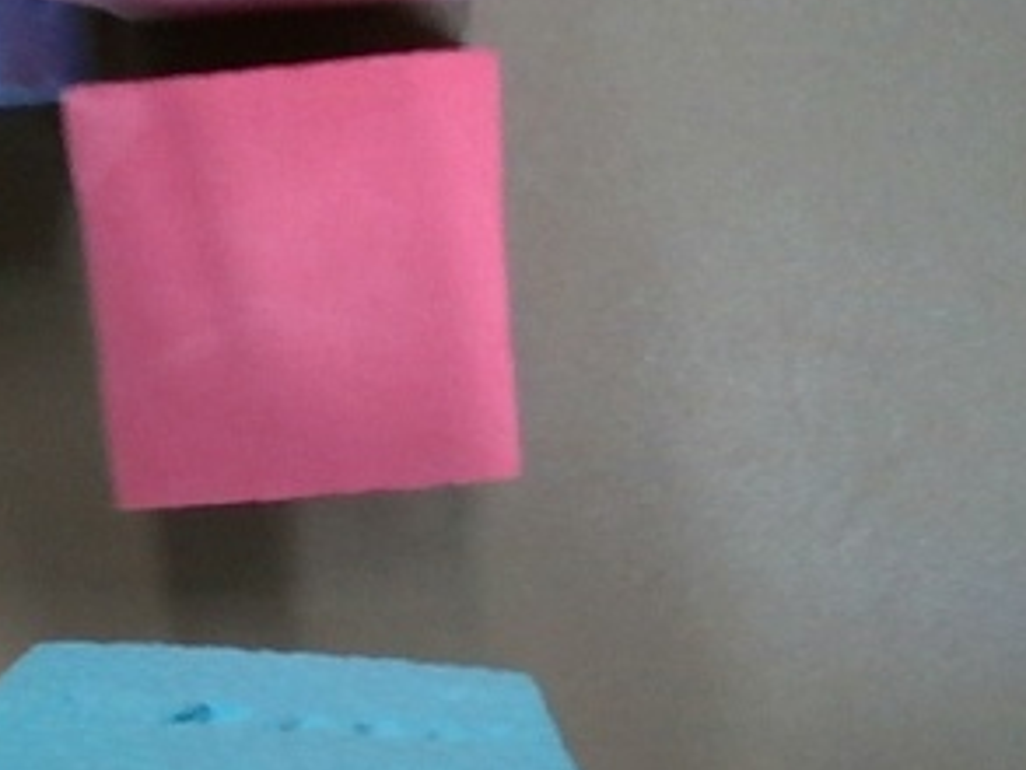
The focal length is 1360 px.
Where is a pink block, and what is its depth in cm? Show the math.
Pixel: (292, 222)
Edge pixels: (278, 66), (321, 491)
Apparent span = √((321 − 278)² + (491 − 66)²) = 427 px
Real span ≈ 5.8 cm
Distance from the camera = focal length × real span / apparent span = 1360 × 5.8 / 427 = 18.5 cm
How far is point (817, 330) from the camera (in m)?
0.243
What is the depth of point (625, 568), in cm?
25.7
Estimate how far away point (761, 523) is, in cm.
25.4
